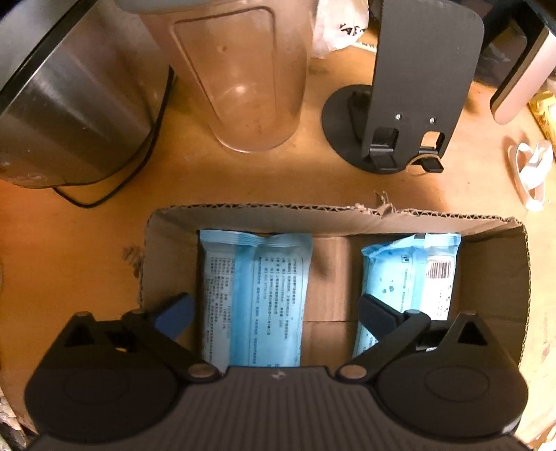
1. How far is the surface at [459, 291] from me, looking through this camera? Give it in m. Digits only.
0.174
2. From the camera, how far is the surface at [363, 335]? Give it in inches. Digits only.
6.3
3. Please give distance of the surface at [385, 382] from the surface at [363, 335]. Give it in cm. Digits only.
11.8
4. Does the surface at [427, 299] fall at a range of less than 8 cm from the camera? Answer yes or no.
No
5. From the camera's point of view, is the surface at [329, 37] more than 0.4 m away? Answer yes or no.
No
